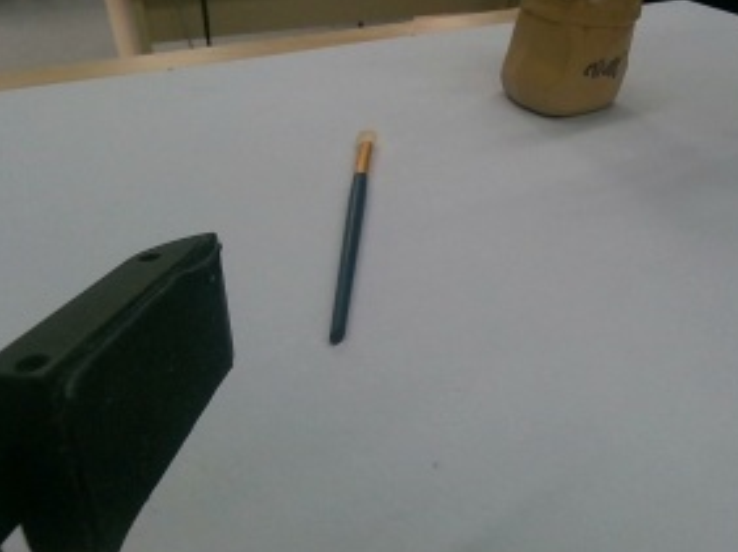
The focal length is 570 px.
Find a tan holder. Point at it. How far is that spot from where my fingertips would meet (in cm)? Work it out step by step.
Where the fingertips would meet: pixel (500, 256), depth ≈ 11.2 cm
Tan holder: pixel (571, 40), depth ≈ 34.3 cm
Ahead = object depth - fingertip depth = 34.3 - 11.2 = 23.1 cm
Right of the fingertips ≈ 6.4 cm
Down from the fingertips ≈ -12.7 cm
Straight-line distance = √(ahead² + right² + down²) = √(23.1² + 6.4² + (-12.7)²) = 27.1 cm
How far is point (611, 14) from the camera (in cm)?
34.0
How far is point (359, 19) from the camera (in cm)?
168.9
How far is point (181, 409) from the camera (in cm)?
7.5
